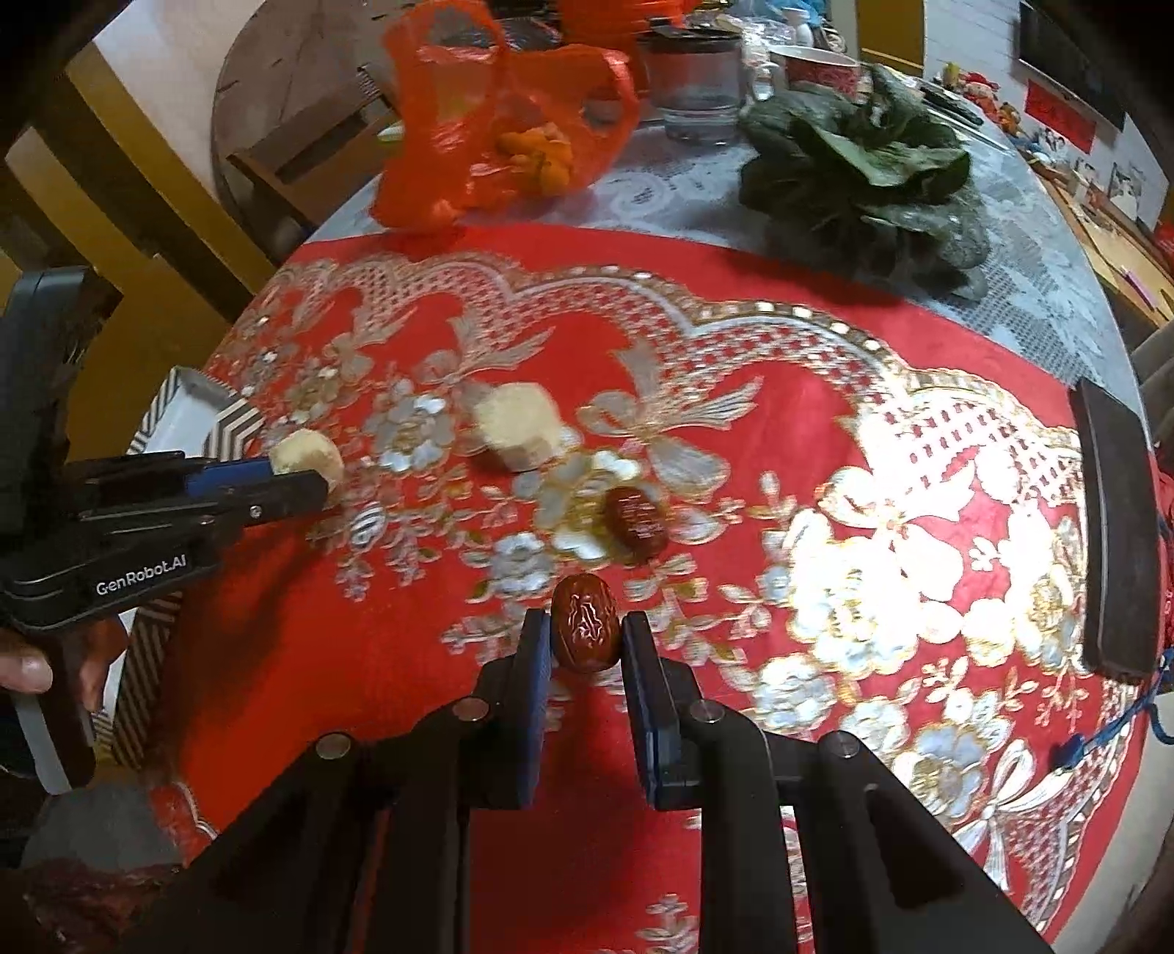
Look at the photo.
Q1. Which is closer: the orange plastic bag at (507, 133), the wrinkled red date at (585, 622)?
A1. wrinkled red date

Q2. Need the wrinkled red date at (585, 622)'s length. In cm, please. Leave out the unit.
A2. 2.7

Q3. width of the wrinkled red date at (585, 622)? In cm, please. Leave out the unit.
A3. 1.8

